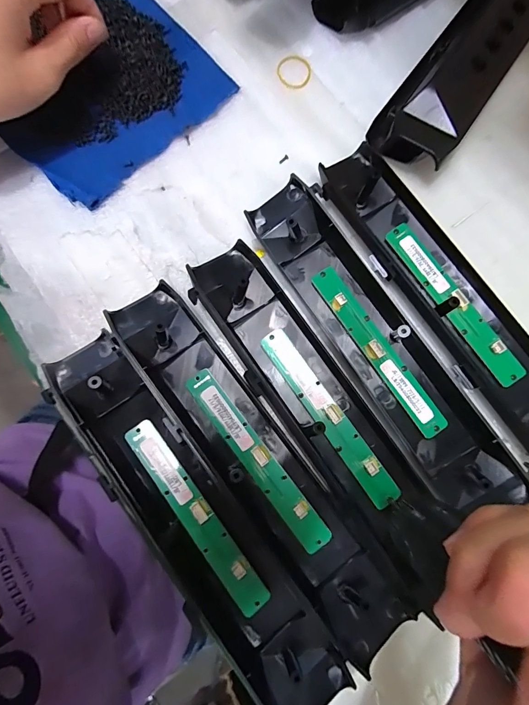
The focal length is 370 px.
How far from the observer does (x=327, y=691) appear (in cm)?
22.7

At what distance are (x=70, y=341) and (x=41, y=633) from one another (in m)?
0.182

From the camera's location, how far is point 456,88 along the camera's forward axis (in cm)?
25.6

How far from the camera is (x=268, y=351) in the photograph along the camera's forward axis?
260mm

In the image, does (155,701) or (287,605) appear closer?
(287,605)

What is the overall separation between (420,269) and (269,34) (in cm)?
24.9

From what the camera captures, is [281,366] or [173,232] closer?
[281,366]

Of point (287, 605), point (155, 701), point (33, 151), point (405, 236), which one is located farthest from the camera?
point (155, 701)

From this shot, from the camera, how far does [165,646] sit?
0.369 metres

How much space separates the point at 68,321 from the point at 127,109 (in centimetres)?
17.8

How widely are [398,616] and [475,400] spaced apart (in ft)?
0.482

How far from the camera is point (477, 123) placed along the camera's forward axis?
0.968 ft

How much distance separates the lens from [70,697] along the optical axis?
0.212m

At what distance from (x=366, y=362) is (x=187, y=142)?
0.227 m

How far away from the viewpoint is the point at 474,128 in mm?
294

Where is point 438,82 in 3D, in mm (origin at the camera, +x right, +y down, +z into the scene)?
(126, -195, 257)

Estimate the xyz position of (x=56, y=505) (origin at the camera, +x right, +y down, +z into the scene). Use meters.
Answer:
(-0.181, 0.133, 0.333)

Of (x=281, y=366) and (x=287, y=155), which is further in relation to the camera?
(x=287, y=155)

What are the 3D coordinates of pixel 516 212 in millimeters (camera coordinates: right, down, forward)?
(204, -113, 284)

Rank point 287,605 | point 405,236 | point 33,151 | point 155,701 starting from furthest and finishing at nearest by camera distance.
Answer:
point 155,701 → point 33,151 → point 405,236 → point 287,605

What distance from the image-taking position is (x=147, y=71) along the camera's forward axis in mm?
293

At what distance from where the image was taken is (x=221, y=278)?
267mm

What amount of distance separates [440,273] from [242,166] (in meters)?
0.173
